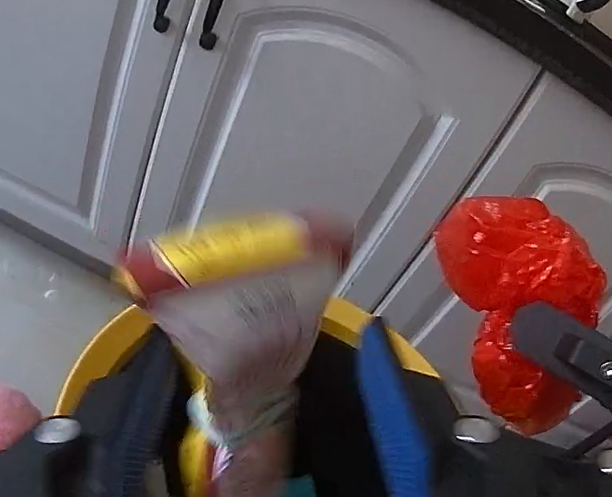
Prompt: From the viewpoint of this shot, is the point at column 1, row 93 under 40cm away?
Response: no

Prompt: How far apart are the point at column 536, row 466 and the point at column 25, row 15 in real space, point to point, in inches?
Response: 28.4in

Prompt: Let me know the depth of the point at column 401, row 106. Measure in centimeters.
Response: 55.1cm

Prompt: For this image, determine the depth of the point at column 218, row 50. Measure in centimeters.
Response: 54.5cm

